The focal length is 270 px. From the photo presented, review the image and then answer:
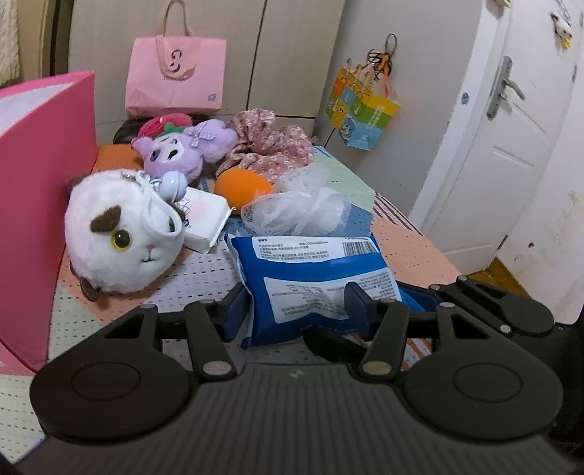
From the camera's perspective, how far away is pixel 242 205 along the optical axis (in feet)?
0.682

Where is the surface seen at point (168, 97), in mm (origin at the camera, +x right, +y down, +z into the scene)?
(-377, -381, 687)

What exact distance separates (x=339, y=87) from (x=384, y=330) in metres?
0.945

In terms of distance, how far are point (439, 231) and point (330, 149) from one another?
563mm

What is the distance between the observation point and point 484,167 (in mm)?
759

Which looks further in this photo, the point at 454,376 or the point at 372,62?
the point at 372,62

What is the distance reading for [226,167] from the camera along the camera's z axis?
0.857 ft

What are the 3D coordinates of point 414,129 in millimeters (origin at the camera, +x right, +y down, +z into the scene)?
(352, -282, 710)

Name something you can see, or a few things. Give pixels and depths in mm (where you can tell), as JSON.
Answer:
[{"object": "orange sponge", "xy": [242, 186], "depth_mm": 212}, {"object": "pink open box", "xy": [39, 182]}, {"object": "white mesh bath pouf", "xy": [302, 204]}, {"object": "purple plush", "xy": [186, 147], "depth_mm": 238}, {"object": "colourful paper bag", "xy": [361, 109], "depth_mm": 754}, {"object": "white tissue pack", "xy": [204, 219], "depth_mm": 185}]

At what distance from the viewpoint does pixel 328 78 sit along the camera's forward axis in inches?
41.66

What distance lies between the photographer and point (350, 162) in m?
1.012

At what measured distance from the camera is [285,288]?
0.147 meters

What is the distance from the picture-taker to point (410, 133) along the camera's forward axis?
72.6cm

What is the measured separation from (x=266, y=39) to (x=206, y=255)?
95.7 cm

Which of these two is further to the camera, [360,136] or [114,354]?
[360,136]

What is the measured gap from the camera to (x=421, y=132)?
2.269 ft

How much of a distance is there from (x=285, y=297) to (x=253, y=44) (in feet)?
3.230
